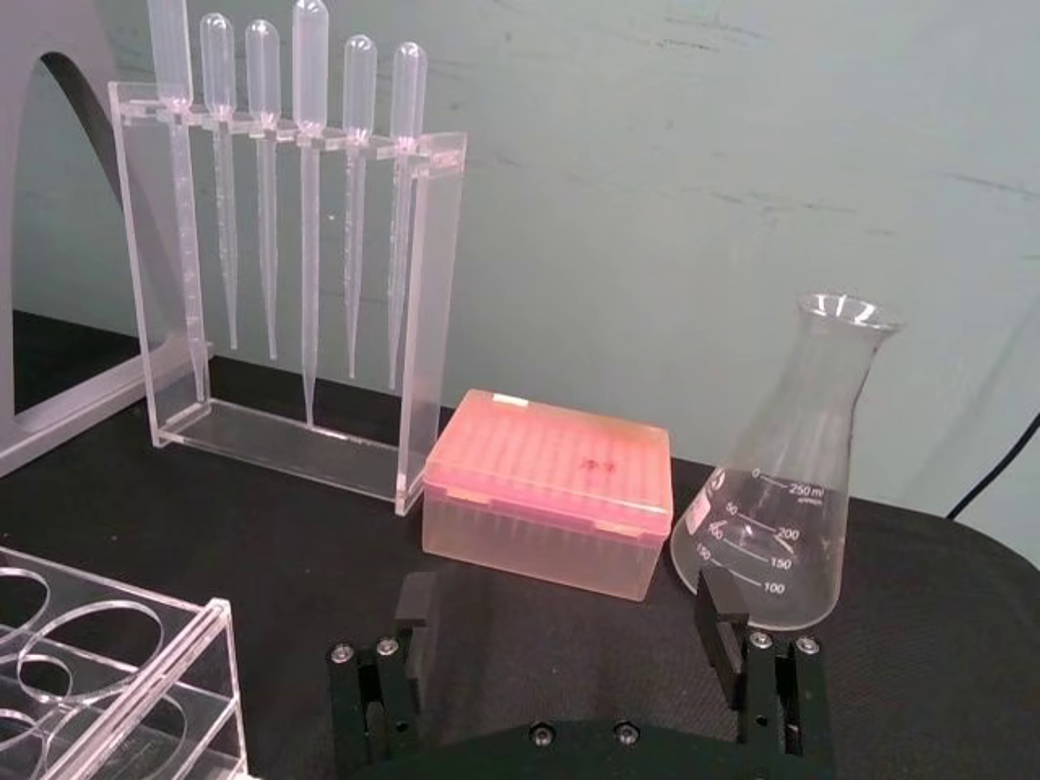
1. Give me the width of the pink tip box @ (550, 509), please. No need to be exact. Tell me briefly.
In reality, the pink tip box @ (550, 509) is 12 centimeters wide.
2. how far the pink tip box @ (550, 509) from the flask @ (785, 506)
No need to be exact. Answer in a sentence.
A straight line from the pink tip box @ (550, 509) to the flask @ (785, 506) would be 11 centimeters long.
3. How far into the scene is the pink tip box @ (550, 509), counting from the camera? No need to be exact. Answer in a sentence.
From where the picture was taken, the pink tip box @ (550, 509) is about 30 centimeters away.
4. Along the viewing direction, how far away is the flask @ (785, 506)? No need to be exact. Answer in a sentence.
The distance between the lens and the flask @ (785, 506) is 29 centimeters.
